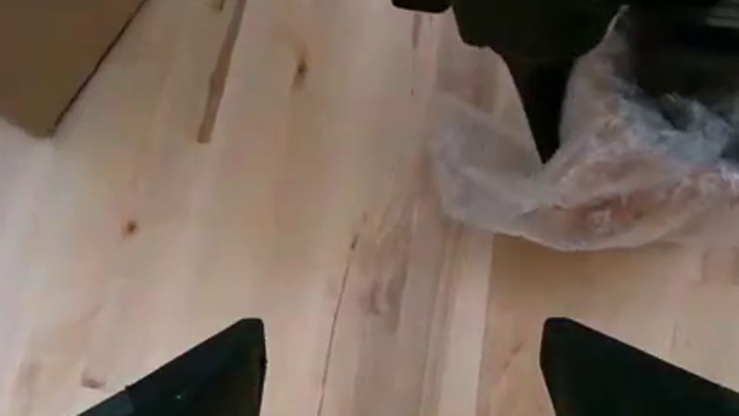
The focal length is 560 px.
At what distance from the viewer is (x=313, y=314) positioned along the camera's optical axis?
30.7cm

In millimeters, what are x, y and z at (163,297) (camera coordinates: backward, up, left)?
(-326, -53, 122)

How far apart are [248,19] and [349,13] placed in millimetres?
70

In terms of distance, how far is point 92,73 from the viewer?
1.300 ft

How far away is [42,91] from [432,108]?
249 mm

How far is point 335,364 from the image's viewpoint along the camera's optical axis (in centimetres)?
29.5

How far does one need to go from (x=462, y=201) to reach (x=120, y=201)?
0.215m

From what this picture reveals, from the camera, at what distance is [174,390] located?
71 mm

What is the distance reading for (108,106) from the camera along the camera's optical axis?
0.385m

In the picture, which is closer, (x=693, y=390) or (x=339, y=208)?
(x=693, y=390)

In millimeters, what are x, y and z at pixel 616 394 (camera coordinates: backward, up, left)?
(-81, -27, -36)

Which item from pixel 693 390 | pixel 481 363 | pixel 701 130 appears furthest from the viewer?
pixel 481 363

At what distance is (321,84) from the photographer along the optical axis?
1.187ft

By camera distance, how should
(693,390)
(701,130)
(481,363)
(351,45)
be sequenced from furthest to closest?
(351,45) > (481,363) > (701,130) > (693,390)

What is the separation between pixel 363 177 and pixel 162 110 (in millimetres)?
149

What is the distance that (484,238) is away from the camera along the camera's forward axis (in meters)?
0.307

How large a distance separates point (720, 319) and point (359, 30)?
265mm

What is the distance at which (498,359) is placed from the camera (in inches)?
11.10

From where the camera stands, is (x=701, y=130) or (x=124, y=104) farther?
(x=124, y=104)

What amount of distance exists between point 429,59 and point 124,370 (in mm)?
259

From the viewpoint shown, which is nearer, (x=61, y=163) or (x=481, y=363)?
(x=481, y=363)

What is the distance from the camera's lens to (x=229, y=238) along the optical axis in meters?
0.333

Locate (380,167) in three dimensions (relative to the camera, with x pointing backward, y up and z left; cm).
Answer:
(-33.3, 2.4, -0.6)
